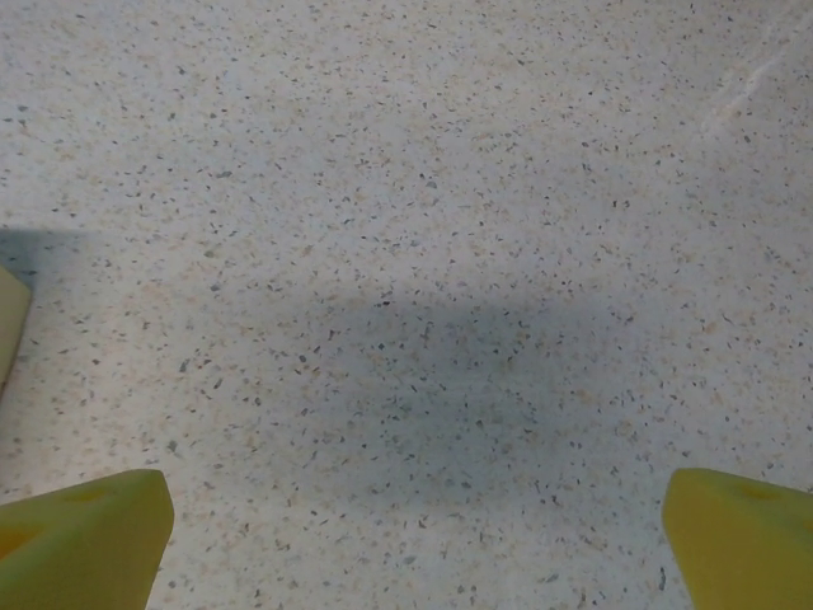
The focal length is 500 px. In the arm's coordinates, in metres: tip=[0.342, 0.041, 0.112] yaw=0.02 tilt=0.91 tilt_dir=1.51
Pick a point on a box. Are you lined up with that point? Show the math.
Box: at (8, 318)
Where the gripper would land if lowered straight down: (386, 522)
Gap right in the picture: about -0.152 m
Gap up in the picture: about 0.073 m
Picture right, in the arm's axes = (cos(yaw), sin(yaw)) = (cos(0.02), sin(0.02)) = (1.000, 0.020)
Picture up, in the arm's axes = (-sin(yaw), cos(yaw)) = (-0.020, 1.000)
Move = gap right * picture right + gap up * picture up = -0.152 * (1.000, 0.020) + 0.073 * (-0.020, 1.000) = (-0.153, 0.070) m
Target = tip + move = (0.342, 0.041) + (-0.153, 0.070) = (0.189, 0.111) m
Length of the move = sqrt((-0.153)^2 + 0.070^2) = 0.168 m
Lined up (within 0.02 m)? 0.168 >= 0.02, so no
